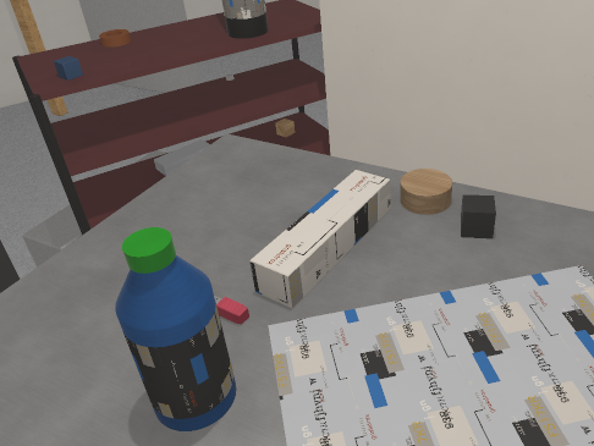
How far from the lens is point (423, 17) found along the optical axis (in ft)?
2.888

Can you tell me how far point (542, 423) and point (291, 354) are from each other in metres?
0.196

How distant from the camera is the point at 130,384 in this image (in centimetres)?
46.2

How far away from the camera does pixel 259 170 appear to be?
2.358 ft

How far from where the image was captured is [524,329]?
0.463 m

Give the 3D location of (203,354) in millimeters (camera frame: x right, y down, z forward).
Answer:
(-62, 89, 386)

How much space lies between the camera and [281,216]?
2.070 feet

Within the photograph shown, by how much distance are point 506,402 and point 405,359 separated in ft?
0.270

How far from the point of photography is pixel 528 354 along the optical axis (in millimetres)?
441

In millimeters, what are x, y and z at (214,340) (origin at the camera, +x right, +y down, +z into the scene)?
(-56, 80, 393)

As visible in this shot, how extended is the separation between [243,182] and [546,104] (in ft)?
1.613

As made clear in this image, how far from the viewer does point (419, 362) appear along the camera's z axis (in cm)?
44.7

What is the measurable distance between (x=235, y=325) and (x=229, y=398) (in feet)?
0.278

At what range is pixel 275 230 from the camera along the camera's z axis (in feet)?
2.006

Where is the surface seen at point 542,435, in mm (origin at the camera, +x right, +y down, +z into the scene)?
(169, 147, 384)

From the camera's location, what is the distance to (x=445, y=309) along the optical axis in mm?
490
